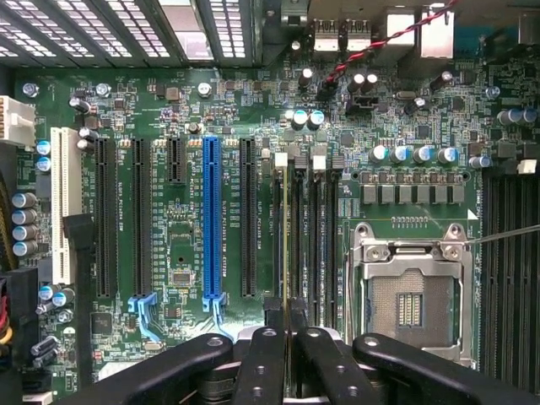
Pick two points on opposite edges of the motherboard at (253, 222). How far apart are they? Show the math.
Physical size ≈ 26.6 cm
Edge pixels: (36, 233), (482, 211)
Apparent size = sqrt((482 - 36)^2 + (233 - 211)^2) = 447 px
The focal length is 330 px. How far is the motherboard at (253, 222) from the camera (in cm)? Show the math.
Distance = focal length * physical size / apparent size = 330 * 26.6 / 447 = 19.6 cm
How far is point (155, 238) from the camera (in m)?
0.196
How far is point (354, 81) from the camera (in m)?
0.185
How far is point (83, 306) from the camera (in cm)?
18.5
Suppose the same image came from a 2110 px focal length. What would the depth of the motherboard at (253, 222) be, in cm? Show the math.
Distance = focal length * physical size / apparent size = 2110 * 26.6 / 447 = 125.6 cm
